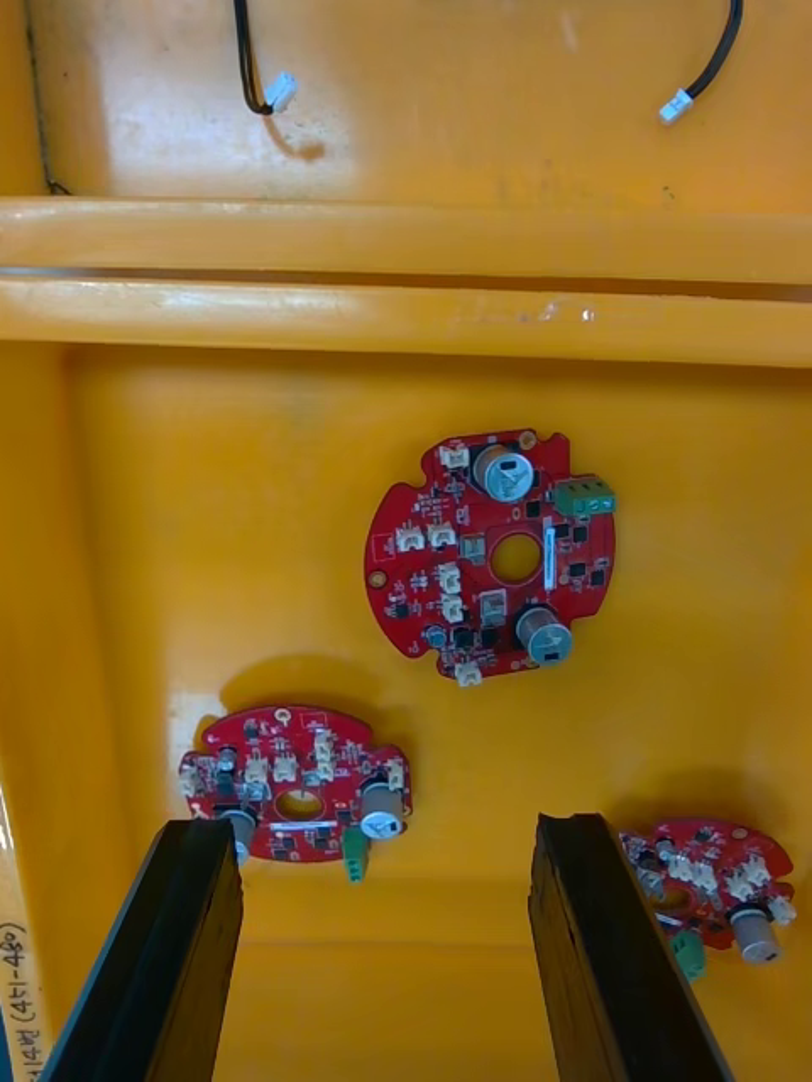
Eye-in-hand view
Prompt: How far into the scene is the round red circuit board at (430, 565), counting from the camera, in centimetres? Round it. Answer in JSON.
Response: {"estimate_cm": 23}

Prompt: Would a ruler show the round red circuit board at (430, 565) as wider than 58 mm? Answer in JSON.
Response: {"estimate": true}

